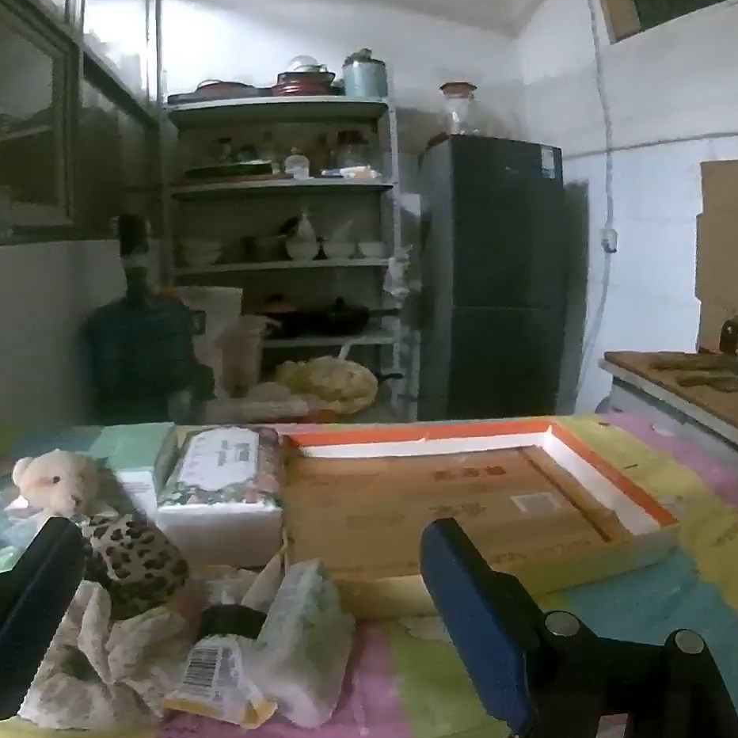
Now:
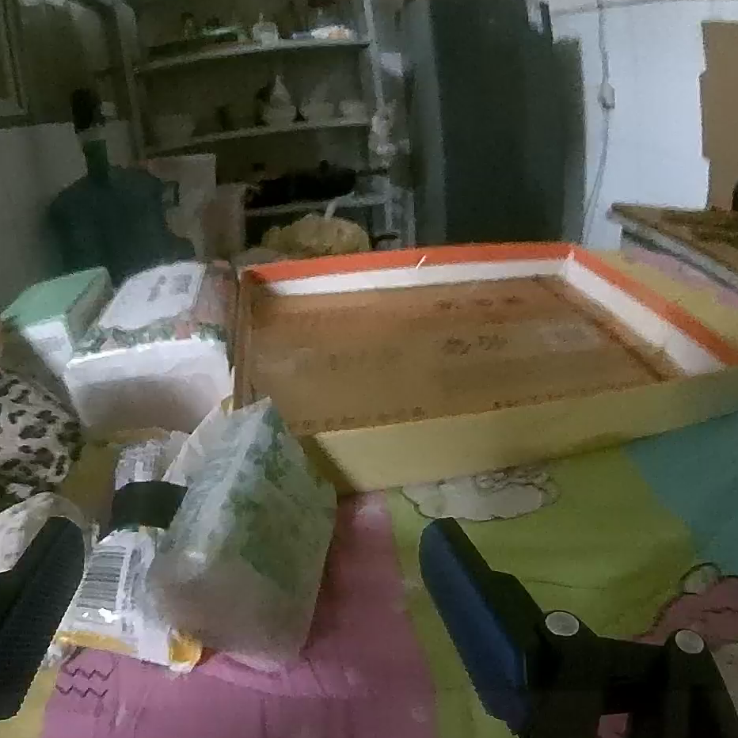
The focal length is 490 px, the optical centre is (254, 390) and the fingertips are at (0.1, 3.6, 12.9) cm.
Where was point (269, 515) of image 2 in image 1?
[317, 631]
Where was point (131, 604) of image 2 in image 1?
[222, 683]
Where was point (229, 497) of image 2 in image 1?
[299, 620]
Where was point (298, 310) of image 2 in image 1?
[322, 471]
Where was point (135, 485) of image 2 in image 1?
[222, 606]
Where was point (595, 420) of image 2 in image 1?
[543, 572]
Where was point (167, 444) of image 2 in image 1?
[239, 579]
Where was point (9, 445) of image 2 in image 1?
[136, 572]
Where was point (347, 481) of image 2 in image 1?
[361, 611]
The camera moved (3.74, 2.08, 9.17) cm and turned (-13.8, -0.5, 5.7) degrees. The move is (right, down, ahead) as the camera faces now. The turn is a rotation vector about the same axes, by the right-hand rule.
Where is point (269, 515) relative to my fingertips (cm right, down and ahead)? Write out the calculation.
Match in image 1: (317, 631)
Lens distortion: too large to triangulate
Depth ≈ 14.2 cm
Right of the camera = (x − centre x) × depth ÷ focal length = (269 − 254) × 14.2 ÷ 490 = 0.4 cm
Down from the camera = (y − centre y) × depth ÷ focal length = (515 − 390) × 14.2 ÷ 490 = 3.6 cm
From the fingertips = (right, down, depth) − fingertips = (0.4, 3.6, 14.2) − (0.1, 3.6, 12.9) = (0.3, 0.0, 1.3) cm
Between the fingers? maybe
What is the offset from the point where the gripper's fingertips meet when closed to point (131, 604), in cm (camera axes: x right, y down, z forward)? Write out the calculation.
Match in image 1: (222, 683)
Lens distortion: too large to triangulate
Depth ≈ 14.2 cm
Right of the camera ≈ -3.9 cm
Down from the camera ≈ 6.8 cm
From the fingertips = (right, down, depth) − fingertips = (-3.9, 6.8, 14.2) − (0.1, 3.6, 12.9) = (-4.0, 3.2, 1.3) cm
Between the fingers? no
